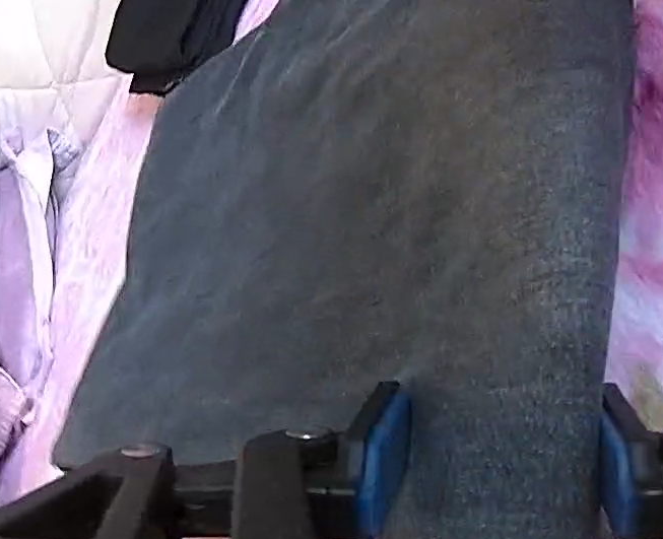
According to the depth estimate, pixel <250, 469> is 9.9 cm from the camera.
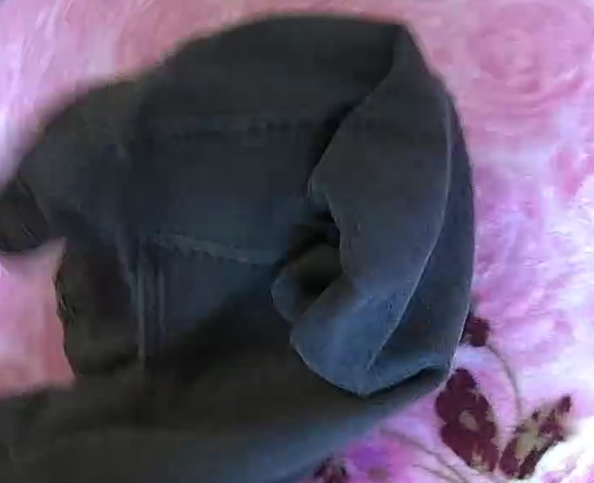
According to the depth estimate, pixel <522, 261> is 18.5 cm from the camera.
